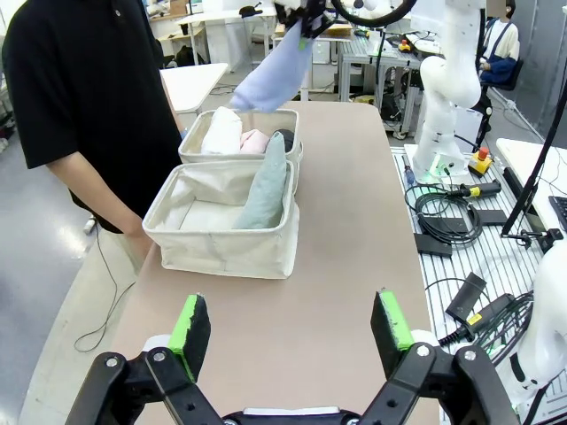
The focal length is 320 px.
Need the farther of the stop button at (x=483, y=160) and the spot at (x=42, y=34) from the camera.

the stop button at (x=483, y=160)

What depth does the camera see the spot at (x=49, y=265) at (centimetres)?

roughly 180.0 centimetres

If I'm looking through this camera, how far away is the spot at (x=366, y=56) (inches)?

roughly 82.3 inches

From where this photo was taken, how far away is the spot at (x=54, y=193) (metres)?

roughly 2.386 metres

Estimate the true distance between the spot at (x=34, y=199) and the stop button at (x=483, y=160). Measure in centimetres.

roughly 330.4 centimetres

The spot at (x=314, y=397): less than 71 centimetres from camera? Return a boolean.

true

